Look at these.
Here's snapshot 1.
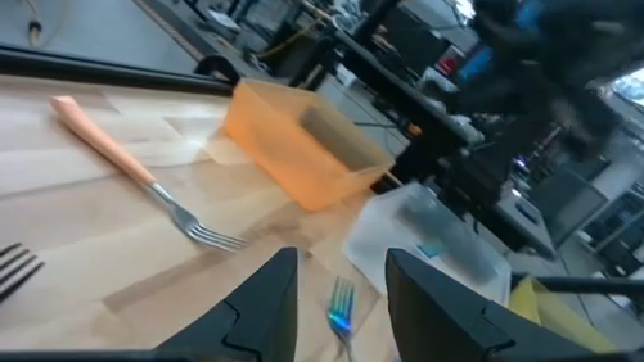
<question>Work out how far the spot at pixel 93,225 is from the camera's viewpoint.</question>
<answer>28 cm.</answer>
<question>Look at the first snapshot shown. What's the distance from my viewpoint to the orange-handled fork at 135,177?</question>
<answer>34 cm.</answer>
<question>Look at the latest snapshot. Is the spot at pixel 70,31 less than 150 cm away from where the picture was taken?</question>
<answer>No.</answer>
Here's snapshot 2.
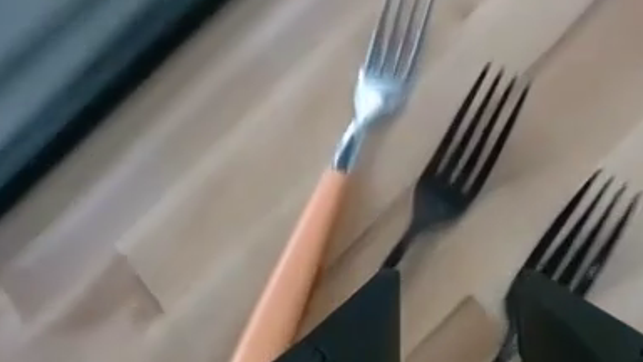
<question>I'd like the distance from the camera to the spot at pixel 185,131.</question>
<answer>27 cm.</answer>
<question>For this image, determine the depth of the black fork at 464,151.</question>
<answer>22 cm.</answer>
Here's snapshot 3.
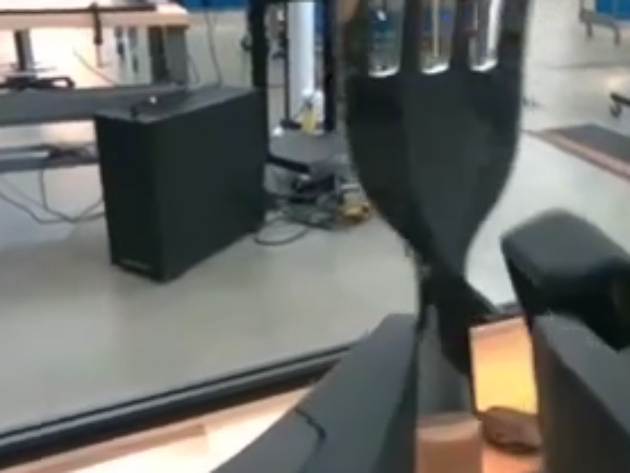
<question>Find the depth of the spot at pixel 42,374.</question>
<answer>218 cm.</answer>
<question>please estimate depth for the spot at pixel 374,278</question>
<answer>269 cm.</answer>
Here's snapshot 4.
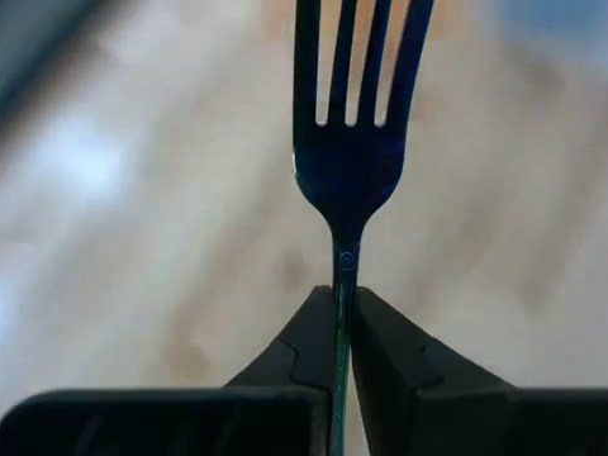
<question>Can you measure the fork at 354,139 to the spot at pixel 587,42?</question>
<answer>25 cm.</answer>
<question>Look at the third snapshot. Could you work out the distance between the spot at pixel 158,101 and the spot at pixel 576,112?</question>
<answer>312 cm.</answer>
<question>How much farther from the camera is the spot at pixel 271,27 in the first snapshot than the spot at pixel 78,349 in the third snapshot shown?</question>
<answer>269 cm.</answer>
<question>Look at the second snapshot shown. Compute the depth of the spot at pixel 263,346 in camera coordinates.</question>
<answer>22 cm.</answer>
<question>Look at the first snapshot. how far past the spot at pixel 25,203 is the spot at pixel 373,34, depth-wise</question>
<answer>94 cm.</answer>
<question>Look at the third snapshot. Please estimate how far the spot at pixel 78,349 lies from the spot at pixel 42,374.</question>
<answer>14 cm.</answer>
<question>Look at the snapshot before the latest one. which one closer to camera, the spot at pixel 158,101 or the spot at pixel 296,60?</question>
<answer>The spot at pixel 158,101.</answer>
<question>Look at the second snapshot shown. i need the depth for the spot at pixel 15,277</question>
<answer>28 cm.</answer>
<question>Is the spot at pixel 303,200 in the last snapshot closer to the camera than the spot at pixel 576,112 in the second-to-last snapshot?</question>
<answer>Yes.</answer>
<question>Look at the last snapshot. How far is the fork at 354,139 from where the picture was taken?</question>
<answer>10 cm.</answer>
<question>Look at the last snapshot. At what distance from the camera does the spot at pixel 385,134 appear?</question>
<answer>10 cm.</answer>
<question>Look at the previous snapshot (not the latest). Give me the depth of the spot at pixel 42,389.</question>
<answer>211 cm.</answer>
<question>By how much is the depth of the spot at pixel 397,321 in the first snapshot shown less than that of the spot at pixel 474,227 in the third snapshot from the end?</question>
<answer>12 cm.</answer>
